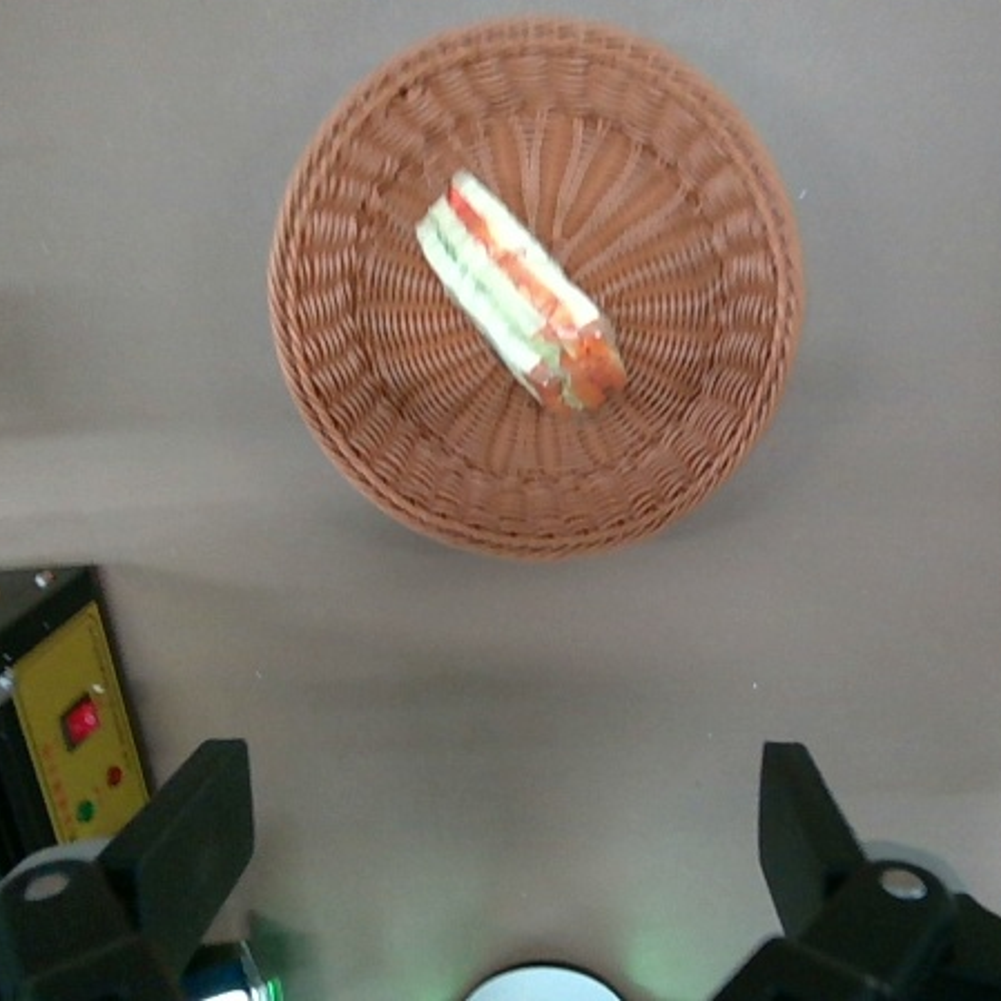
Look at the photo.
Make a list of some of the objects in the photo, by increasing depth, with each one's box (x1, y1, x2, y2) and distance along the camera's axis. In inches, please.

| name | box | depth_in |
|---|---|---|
| wrapped sandwich | [417, 172, 626, 412] | 16.0 |
| round wicker basket | [270, 18, 803, 560] | 19.5 |

